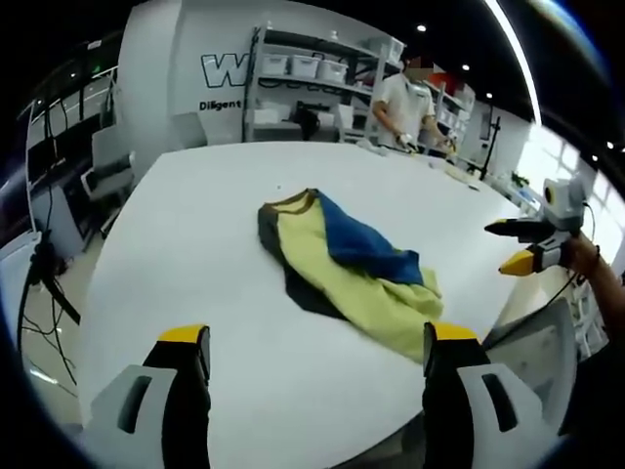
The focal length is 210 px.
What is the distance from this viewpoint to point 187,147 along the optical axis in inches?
57.70

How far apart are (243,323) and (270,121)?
6.986ft

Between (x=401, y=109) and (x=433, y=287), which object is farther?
(x=401, y=109)

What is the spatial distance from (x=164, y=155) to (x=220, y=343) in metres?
0.987

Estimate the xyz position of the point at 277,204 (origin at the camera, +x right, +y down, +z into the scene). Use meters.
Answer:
(-0.093, -0.071, 0.485)

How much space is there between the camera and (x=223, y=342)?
0.709ft

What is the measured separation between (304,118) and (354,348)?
7.835ft

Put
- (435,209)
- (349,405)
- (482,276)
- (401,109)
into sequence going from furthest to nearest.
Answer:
(401,109), (435,209), (482,276), (349,405)

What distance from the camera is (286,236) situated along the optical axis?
395 millimetres

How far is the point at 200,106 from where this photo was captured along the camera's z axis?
6.023 feet

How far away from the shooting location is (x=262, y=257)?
34.9 centimetres

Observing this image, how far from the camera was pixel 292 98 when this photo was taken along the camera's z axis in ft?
7.579

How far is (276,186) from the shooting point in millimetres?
581

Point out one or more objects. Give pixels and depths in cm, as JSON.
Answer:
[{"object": "garment", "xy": [347, 269], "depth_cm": 34.6}, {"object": "white worktop", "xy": [195, 224], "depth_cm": 39.2}]

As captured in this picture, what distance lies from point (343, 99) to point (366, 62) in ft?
2.445

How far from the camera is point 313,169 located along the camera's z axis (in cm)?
74.1

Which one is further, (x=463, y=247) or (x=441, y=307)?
(x=463, y=247)

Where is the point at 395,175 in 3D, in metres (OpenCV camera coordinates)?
(0.347, -0.265, 0.856)
